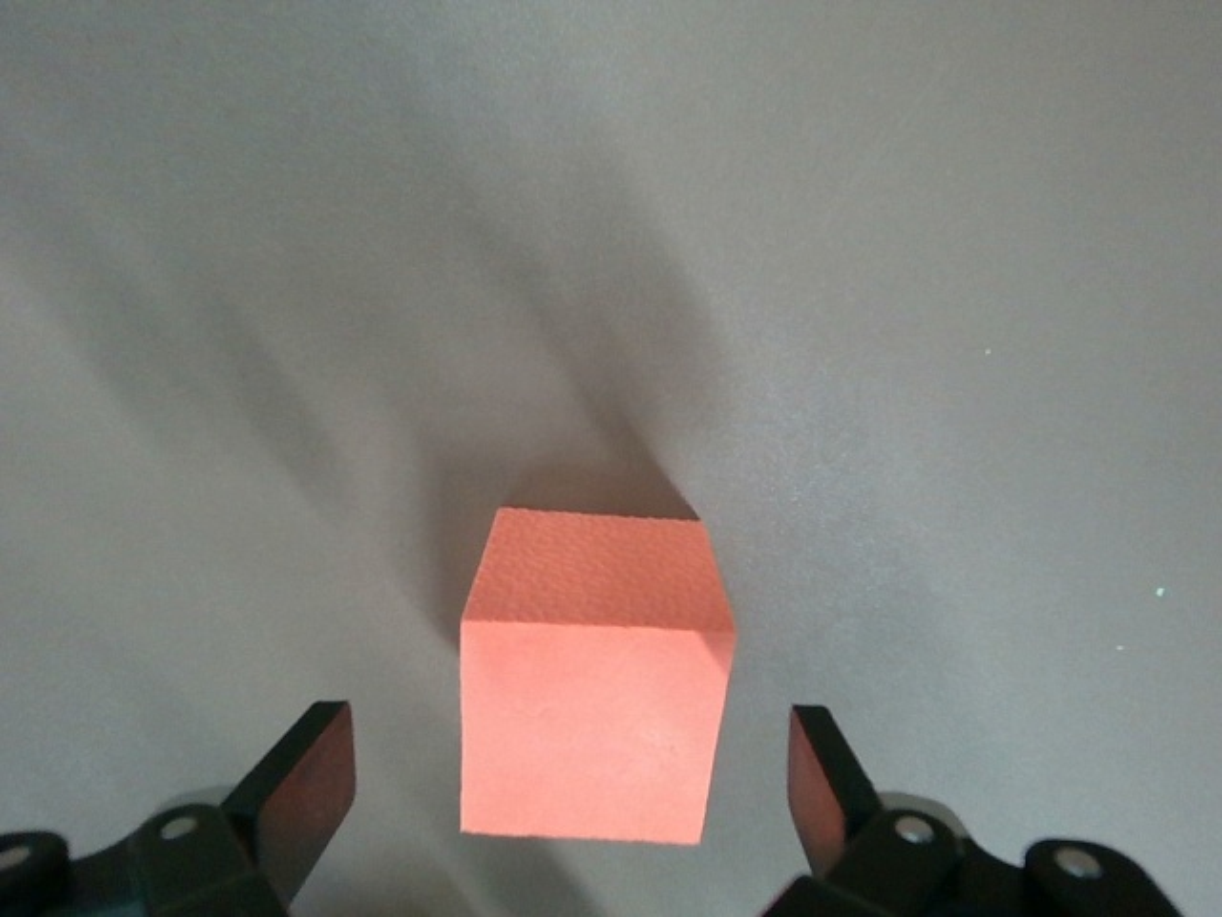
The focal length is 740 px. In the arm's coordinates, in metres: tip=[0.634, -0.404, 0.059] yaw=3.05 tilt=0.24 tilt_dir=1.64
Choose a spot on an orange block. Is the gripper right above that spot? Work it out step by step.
Orange block: pixel (596, 619)
Going straight down, the gripper lands at: (570, 731)
Error right in the image: about 0.007 m
Error up in the image: about 0.028 m
Image right, in the arm's axes = (cos(yaw), sin(yaw)) = (cos(3.05), sin(3.05)) = (-0.996, 0.091)
Image up, in the arm's axes = (-sin(yaw), cos(yaw)) = (-0.091, -0.996)
Move = error right * image right + error up * image up = 0.007 * (-0.996, 0.091) + 0.028 * (-0.091, -0.996) = (-0.010, -0.027) m
Goal = tip + move = (0.634, -0.404) + (-0.010, -0.027) = (0.624, -0.431) m
Length of the move = sqrt((-0.010)^2 + (-0.027)^2) = 0.029 m
Lined up (within 0.02 m)? 0.029 >= 0.02, so no
